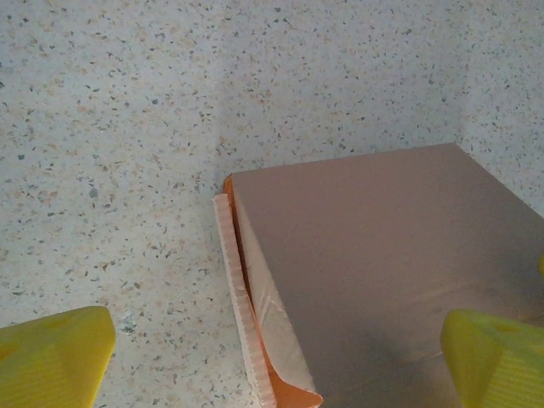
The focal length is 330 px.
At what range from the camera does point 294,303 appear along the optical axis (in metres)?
0.119

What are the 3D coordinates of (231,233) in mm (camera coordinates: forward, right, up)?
(165, -20, -15)

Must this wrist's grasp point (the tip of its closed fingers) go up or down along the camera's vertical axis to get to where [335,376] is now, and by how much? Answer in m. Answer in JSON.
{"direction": "down", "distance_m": 0.020}

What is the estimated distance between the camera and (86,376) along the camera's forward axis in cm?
8.2

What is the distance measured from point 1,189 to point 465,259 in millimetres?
222

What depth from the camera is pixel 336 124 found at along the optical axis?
0.226 meters

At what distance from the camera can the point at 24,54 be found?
0.178m

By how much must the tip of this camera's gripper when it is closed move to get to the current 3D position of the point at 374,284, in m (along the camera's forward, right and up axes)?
(0.034, 0.038, 0.003)

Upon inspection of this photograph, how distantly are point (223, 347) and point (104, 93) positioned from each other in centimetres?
15.7

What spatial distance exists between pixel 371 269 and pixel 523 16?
0.326 metres

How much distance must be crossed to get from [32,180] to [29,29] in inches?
3.38

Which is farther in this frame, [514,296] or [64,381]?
[514,296]

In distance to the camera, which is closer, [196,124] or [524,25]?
[196,124]

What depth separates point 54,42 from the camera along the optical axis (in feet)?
0.602

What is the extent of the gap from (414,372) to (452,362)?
0.072 ft

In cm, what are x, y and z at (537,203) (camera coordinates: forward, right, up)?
(26.8, 21.7, 0.0)

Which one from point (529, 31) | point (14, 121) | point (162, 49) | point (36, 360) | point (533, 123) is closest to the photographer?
point (36, 360)

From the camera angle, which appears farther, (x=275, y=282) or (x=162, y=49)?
(x=162, y=49)

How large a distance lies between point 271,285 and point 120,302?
92mm

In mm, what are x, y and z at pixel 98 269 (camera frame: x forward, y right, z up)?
(170, -90, -34)

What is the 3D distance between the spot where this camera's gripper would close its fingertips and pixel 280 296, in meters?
0.027

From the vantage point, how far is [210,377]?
0.577 ft

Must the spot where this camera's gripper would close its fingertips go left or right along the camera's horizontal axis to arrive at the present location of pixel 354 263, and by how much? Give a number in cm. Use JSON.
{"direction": "right", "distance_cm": 3.2}

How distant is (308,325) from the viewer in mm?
114

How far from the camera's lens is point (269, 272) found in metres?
0.127

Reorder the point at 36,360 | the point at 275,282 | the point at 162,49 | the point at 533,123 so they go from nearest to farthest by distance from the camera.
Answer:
the point at 36,360, the point at 275,282, the point at 162,49, the point at 533,123

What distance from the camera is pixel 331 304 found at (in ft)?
0.393
